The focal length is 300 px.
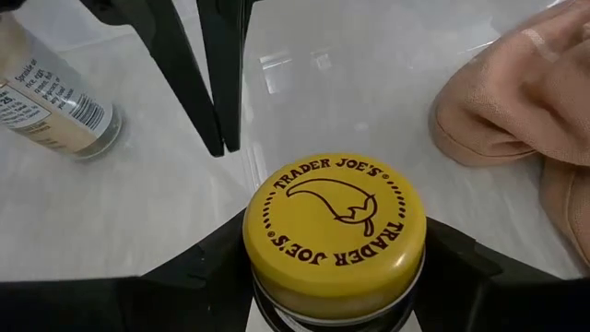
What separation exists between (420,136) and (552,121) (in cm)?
7.2

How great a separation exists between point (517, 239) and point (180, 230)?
21.6 cm

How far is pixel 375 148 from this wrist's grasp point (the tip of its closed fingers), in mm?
115

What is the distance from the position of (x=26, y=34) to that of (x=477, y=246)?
10.02 inches

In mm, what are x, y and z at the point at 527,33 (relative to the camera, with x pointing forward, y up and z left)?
(189, 85, -144)

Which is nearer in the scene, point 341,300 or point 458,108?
point 341,300

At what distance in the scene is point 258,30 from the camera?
0.28 metres

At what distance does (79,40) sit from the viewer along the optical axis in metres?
0.31

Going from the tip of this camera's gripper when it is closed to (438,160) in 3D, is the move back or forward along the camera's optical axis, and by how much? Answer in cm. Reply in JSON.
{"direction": "forward", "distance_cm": 9.2}

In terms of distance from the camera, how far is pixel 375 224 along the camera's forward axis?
0.07 metres

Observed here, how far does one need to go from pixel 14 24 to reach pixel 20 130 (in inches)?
2.64

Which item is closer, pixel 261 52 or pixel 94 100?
pixel 94 100

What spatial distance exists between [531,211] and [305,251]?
177 mm

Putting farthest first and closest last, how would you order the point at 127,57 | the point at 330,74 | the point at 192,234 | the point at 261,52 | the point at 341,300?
the point at 127,57 > the point at 261,52 > the point at 330,74 > the point at 192,234 > the point at 341,300

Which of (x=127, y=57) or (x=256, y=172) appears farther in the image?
(x=127, y=57)

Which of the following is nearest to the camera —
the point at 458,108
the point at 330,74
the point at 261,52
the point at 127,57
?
the point at 458,108

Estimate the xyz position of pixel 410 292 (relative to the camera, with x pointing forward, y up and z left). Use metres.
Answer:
(0.074, -0.031, -0.027)

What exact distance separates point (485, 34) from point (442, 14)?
3.9 cm

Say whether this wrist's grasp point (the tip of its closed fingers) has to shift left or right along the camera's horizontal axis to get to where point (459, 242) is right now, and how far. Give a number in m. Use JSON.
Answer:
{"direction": "right", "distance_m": 0.029}

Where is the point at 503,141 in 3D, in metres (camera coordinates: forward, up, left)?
(0.173, 0.015, -0.118)

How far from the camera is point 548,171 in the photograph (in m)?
0.18

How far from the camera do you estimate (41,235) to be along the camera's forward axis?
225 millimetres

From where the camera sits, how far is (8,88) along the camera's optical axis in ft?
0.56

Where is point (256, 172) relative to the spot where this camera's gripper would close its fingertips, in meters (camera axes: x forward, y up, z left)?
(0.109, 0.014, 0.043)

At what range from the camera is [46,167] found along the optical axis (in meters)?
0.25

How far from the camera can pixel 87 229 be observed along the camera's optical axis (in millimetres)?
221

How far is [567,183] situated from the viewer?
0.17 metres
